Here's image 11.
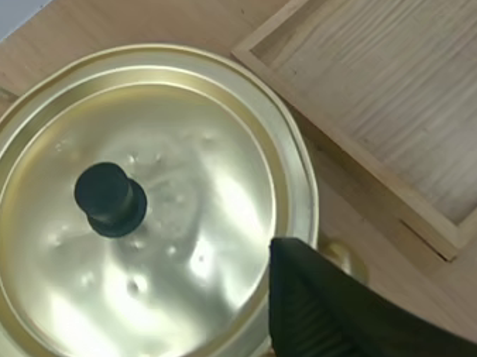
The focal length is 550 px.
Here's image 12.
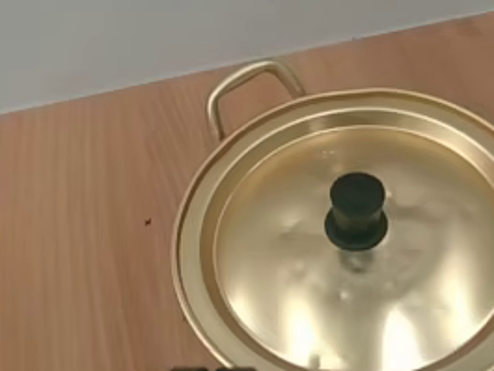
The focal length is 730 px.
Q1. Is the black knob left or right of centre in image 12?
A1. right

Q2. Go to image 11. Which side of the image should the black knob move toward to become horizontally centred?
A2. right

